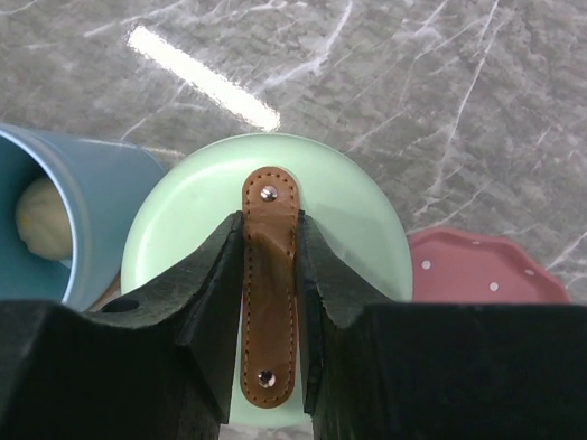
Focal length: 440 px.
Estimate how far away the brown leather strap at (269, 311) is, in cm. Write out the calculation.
True size ≈ 8.0 cm
Edges: (268, 408), (271, 167)
Size in pixels = sqrt((271 - 268)^2 + (408 - 167)^2) = 241 px
Distance = focal length * true size / size in pixels = 440 * 8.0 / 241 = 14.6 cm
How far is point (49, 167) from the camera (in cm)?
17.7
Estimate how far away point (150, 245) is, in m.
0.156
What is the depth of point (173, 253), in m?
0.155
